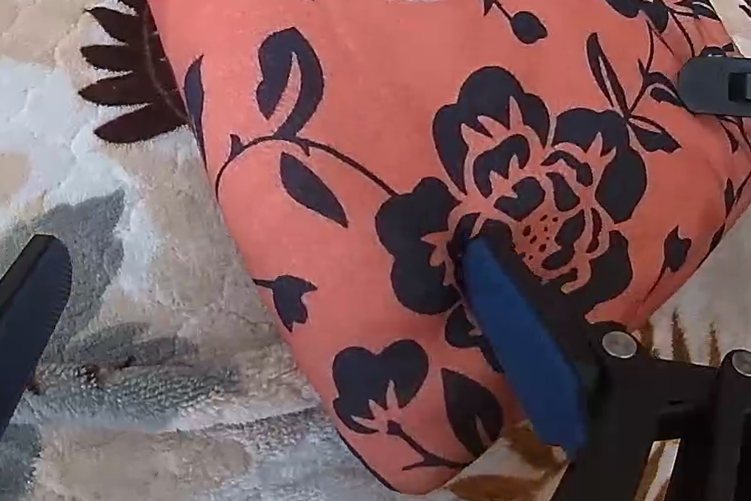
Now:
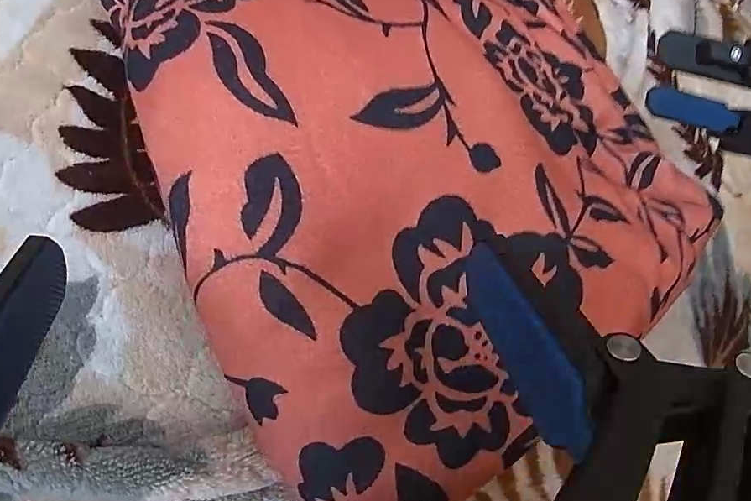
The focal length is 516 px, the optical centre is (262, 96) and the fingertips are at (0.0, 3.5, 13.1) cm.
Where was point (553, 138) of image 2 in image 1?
[612, 2]
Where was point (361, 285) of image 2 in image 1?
[397, 168]
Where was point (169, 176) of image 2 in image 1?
[182, 65]
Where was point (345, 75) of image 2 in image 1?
out of view
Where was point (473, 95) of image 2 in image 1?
out of view
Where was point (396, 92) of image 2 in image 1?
out of view
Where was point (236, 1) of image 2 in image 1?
out of view
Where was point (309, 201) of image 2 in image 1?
[331, 77]
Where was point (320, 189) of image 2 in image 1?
[343, 64]
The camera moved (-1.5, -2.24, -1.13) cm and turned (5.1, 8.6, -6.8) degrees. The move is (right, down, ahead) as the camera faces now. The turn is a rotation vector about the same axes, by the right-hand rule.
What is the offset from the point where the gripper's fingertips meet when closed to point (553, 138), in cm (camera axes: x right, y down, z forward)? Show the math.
In image 1: (612, 2)
Lens distortion: too large to triangulate
Estimated depth ≈ 17.2 cm
Right of the camera ≈ 11.0 cm
Down from the camera ≈ 1.6 cm
Offset = (right, down, depth) - fingertips = (11.0, 1.6, 17.2) - (0.0, 3.5, 13.1) = (11.0, -1.9, 4.1) cm
Would closing now pinch that exact spot? no
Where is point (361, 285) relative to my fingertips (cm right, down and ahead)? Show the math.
In image 1: (397, 168)
Lens distortion: too large to triangulate
Estimated depth ≈ 12.5 cm
Right of the camera ≈ 2.6 cm
Down from the camera ≈ 4.9 cm
Offset = (right, down, depth) - fingertips = (2.6, 4.9, 12.5) - (0.0, 3.5, 13.1) = (2.6, 1.4, -0.6) cm
Would closing now pinch that exact spot? maybe
